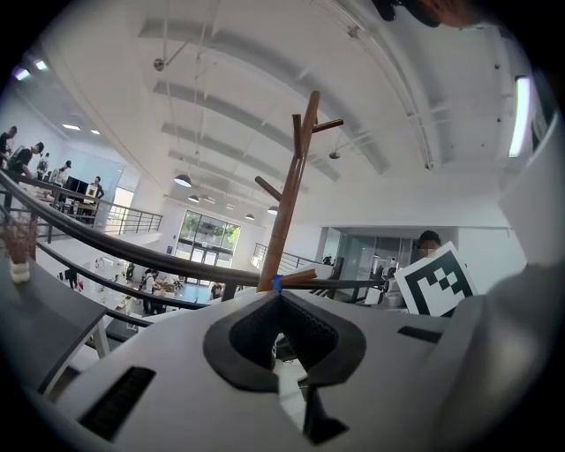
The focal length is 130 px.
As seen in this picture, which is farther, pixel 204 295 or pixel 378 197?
pixel 204 295

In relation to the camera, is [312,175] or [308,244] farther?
[308,244]

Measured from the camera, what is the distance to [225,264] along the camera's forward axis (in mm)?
6158

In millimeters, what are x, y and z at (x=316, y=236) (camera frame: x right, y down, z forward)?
(1226, 379, 4586)

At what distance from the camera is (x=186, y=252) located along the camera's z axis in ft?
18.280

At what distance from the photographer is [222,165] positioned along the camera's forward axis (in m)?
4.557

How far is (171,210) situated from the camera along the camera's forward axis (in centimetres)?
525.0

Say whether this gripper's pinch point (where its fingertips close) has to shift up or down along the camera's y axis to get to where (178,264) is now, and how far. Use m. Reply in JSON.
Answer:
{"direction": "down", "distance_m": 0.133}

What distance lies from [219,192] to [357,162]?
6012 mm

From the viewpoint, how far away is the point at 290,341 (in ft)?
0.263

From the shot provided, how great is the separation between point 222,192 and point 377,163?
635.1 centimetres

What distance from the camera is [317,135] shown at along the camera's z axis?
2653 millimetres

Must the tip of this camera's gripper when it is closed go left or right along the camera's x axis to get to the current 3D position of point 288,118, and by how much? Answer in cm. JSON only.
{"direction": "right", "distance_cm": 13.6}

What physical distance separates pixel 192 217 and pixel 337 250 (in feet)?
21.625

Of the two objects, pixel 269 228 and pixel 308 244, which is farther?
pixel 269 228

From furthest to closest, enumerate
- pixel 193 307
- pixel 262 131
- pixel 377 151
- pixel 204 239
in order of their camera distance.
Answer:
pixel 204 239 > pixel 262 131 > pixel 377 151 > pixel 193 307

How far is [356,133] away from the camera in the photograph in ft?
7.170

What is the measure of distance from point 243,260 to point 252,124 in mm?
5632

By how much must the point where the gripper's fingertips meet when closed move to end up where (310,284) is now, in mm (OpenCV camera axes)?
(208, 396, 835)

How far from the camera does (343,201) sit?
380.8cm

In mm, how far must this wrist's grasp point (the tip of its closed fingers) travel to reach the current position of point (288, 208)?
175

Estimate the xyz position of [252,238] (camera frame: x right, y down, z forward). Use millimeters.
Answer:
(-1513, 686, 6675)

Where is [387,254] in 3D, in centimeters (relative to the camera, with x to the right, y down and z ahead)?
(361.7, 100.7, 381.7)

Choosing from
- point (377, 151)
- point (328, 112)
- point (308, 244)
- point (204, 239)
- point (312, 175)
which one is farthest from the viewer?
point (204, 239)

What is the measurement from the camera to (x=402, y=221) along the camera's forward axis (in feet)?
8.025

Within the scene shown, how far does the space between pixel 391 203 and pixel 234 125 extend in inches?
174.23

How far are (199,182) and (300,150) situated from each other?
6.818 m
